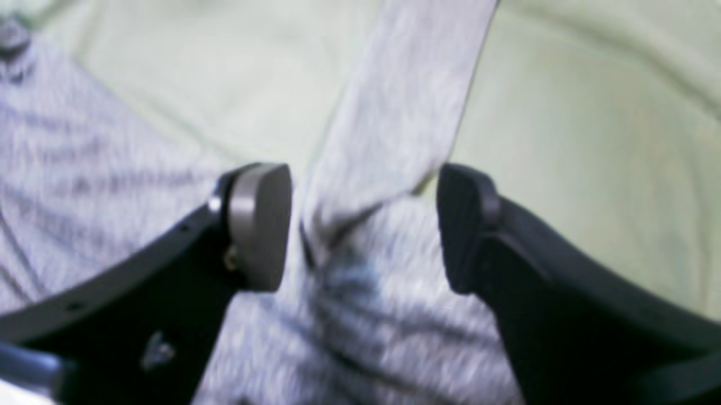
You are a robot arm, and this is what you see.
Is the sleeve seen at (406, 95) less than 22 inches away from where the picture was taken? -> yes
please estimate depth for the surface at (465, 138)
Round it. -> That's 9 inches.
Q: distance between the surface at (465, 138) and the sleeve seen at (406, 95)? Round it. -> I get 2 inches.
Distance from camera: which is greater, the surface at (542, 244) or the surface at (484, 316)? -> It's the surface at (484, 316).
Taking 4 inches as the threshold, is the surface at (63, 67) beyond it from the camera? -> yes
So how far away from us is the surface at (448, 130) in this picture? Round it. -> I'd say 9 inches.
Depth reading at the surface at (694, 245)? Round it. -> Looks like 7 inches.
